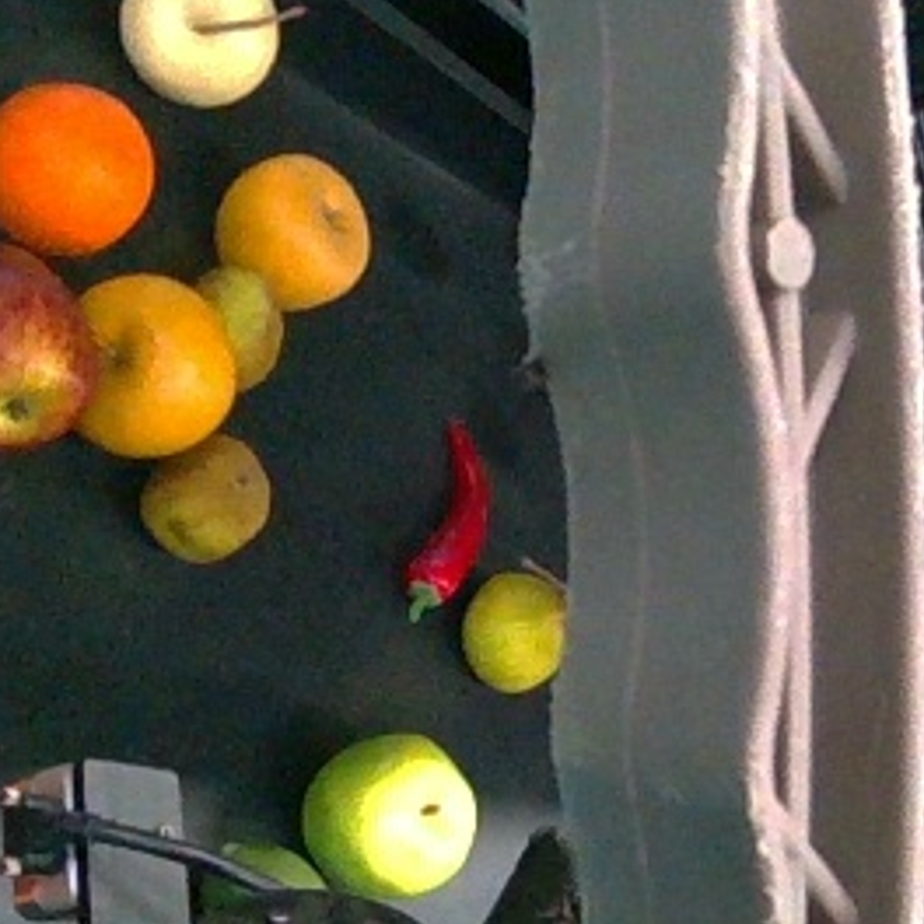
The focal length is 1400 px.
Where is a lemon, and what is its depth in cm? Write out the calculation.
Location: (512, 628)
Edge pixels: (514, 572), (514, 691)
Apparent span = 691 - 572 = 119 px
True span: about 6.9 cm
Distance = focal length * true span / apparent span = 1400 * 6.9 / 119 = 81.2 cm
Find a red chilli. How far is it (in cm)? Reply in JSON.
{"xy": [442, 565], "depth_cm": 80.1}
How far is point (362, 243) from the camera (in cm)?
76.1
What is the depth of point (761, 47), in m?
0.063
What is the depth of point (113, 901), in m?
0.369
